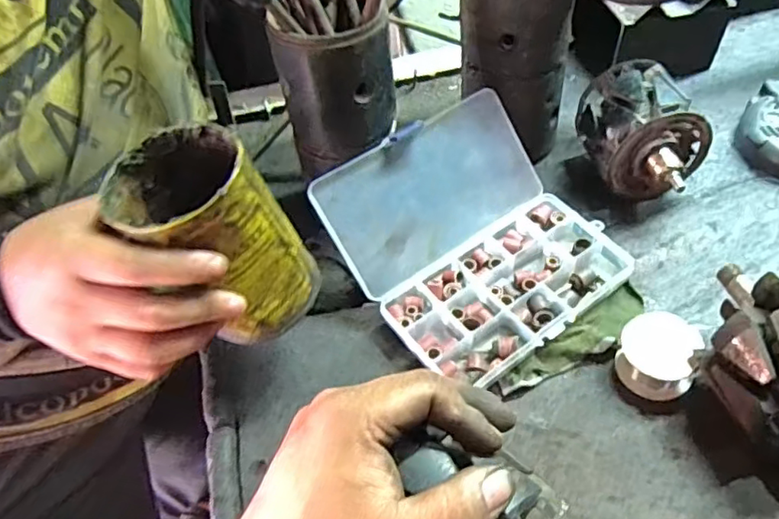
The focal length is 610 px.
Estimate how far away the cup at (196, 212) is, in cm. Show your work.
Opposite edges: (132, 148), (307, 313)
True size ≈ 13.7 cm
Apparent size = √((307 - 132)² + (313 - 148)²) = 241 px
Distance = focal length · true size / apparent size = 610 · 13.7 / 241 = 34.7 cm
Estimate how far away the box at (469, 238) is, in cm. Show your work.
Opposite edges: (381, 145), (542, 347)
True size ≈ 19.1 cm
Apparent size = √((542 - 381)² + (347 - 145)²) = 258 px
Distance = focal length · true size / apparent size = 610 · 19.1 / 258 = 45.2 cm
